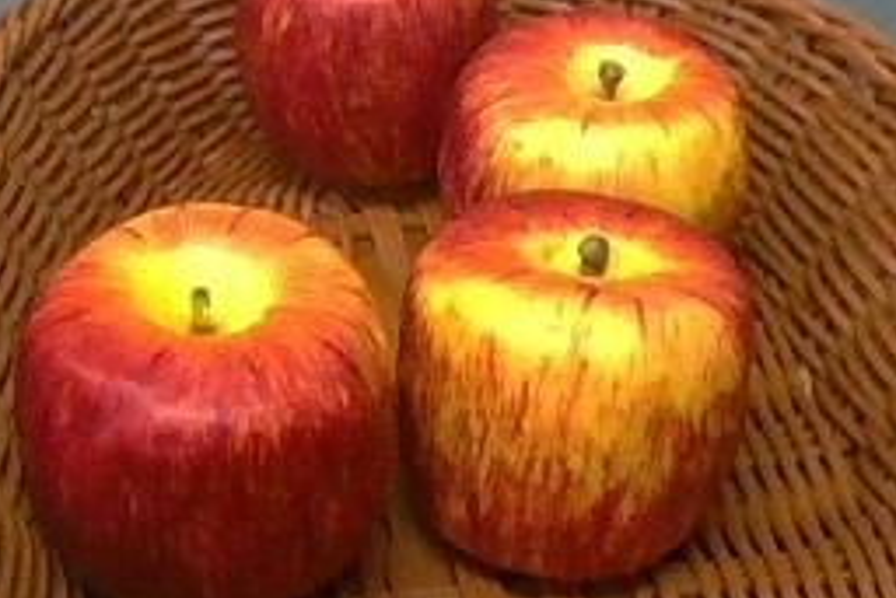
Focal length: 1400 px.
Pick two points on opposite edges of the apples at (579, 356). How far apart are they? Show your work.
Physical size ~ 7.4 cm
Edges: (579, 190), (579, 582)
Apparent size = 582 - 190 = 392 px
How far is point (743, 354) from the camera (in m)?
0.249
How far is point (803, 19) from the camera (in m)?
0.365
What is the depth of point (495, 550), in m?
0.258
